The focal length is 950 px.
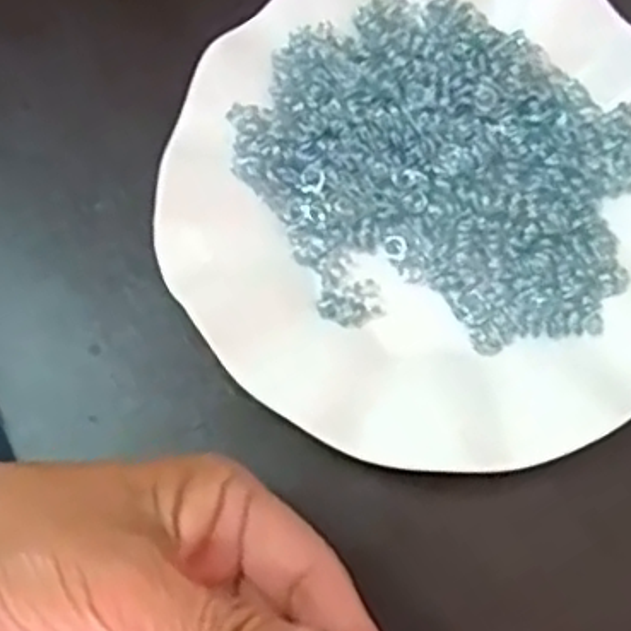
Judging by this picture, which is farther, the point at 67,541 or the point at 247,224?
the point at 247,224

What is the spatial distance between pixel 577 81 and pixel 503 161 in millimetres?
41

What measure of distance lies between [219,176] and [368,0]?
0.281 ft

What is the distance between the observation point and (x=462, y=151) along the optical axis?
331 millimetres

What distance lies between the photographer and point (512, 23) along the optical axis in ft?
1.125

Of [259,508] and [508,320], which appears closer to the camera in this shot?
[259,508]

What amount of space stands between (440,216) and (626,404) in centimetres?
8.7

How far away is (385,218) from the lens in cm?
33.1

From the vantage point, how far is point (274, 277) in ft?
1.056

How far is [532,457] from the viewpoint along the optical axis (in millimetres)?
302

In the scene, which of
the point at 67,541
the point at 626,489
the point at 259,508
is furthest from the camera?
the point at 626,489

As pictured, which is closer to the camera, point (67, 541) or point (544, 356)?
point (67, 541)

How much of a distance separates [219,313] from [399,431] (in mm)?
69

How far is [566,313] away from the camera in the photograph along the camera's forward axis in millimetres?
320

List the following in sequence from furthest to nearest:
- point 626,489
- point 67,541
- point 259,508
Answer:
point 626,489 → point 259,508 → point 67,541

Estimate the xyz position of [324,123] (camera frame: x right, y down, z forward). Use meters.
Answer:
(0.003, -0.067, 0.331)

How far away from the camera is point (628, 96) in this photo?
13.14 inches

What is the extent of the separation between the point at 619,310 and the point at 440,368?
6.2 cm

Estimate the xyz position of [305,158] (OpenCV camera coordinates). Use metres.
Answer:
(-0.004, -0.055, 0.331)

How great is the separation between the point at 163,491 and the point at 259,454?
2.88 inches

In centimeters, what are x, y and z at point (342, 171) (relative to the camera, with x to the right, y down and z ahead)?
(0.9, -5.0, 33.0)

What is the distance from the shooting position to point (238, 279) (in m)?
0.316

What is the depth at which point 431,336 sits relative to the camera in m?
0.325
